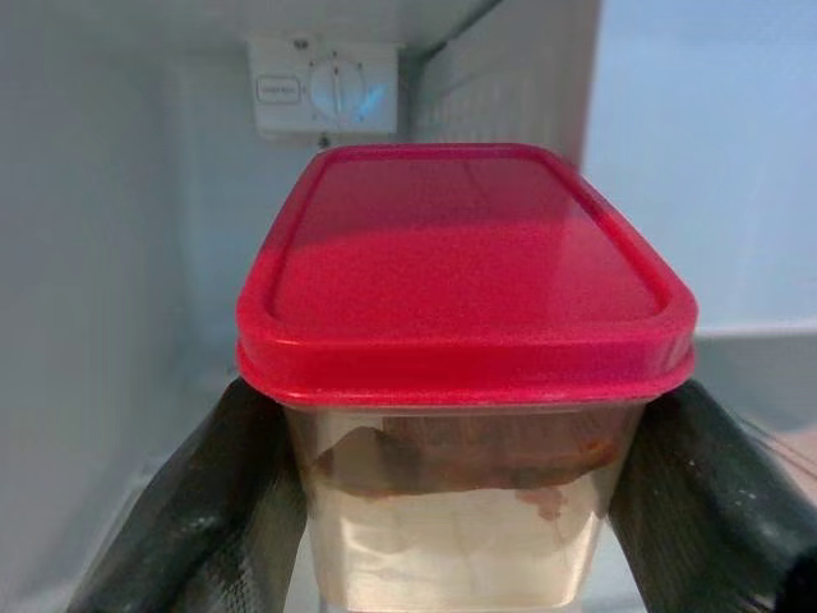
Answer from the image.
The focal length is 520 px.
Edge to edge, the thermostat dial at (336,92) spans 35 mm.
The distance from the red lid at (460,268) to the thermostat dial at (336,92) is 292 mm.
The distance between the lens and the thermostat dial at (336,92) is 329 mm.
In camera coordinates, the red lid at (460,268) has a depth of 73 mm.
